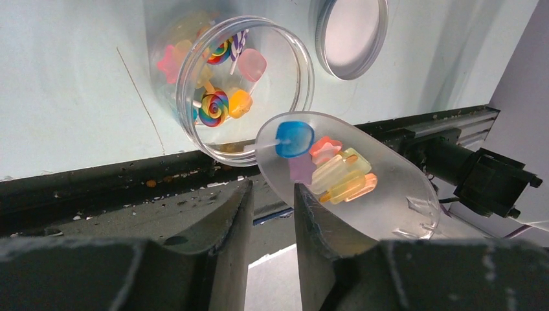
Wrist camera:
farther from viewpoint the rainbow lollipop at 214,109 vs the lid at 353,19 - the lid
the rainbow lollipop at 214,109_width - 2.0 centimeters
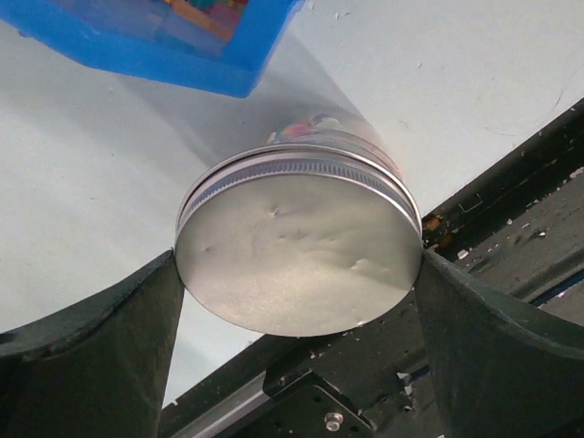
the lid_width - 7.5 centimeters
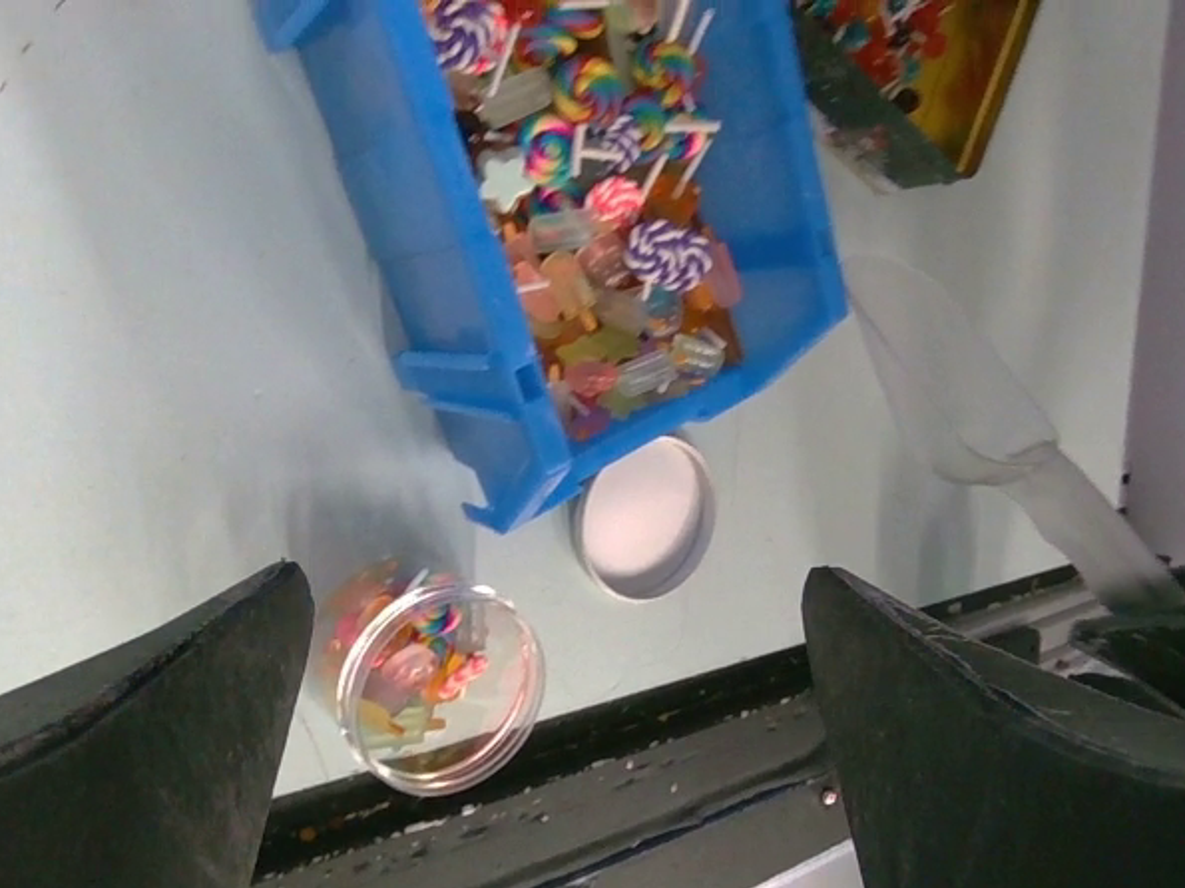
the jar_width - 8.4 centimeters
